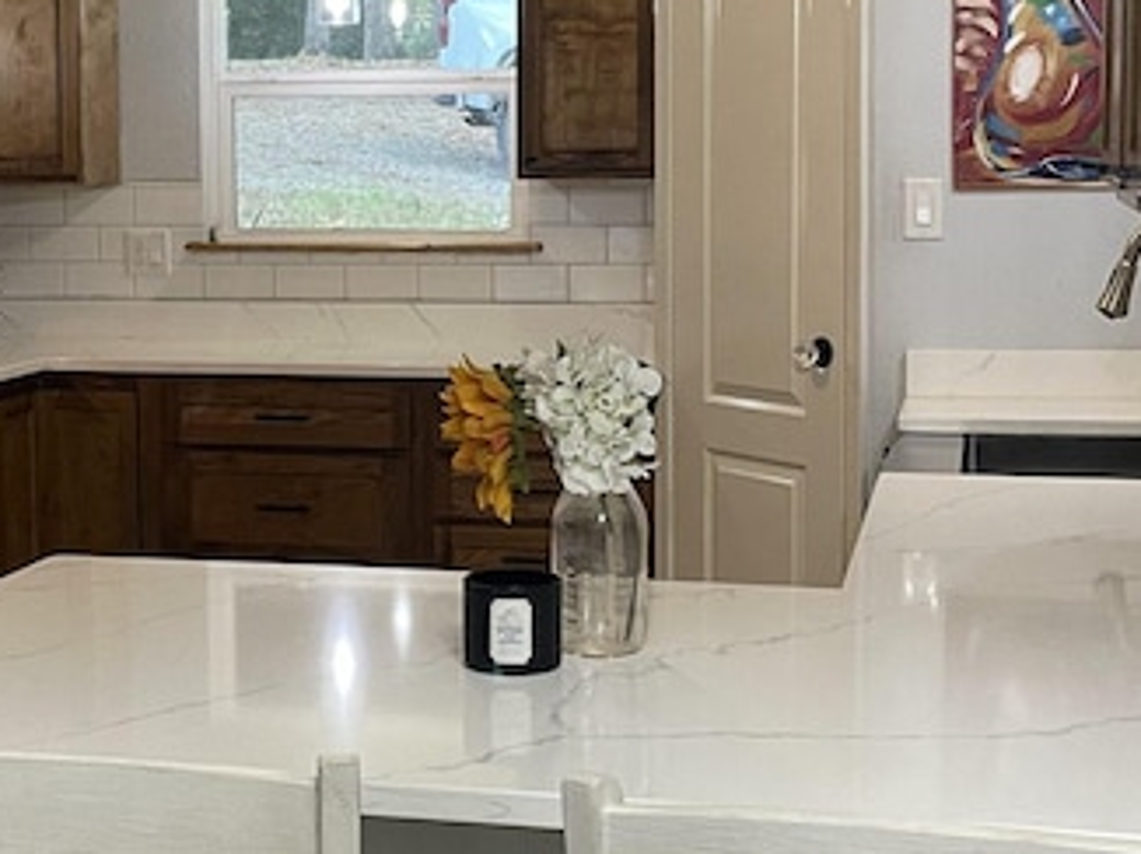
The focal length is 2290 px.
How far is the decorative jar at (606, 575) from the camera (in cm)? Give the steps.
Endpoints: (599, 493), (599, 660)
True size ≈ 16.1 cm
Apparent size = 660 − 493 = 167 px
Depth = focal length × true size ÷ apparent size = 2290 × 16.1 ÷ 167 = 220.8 cm
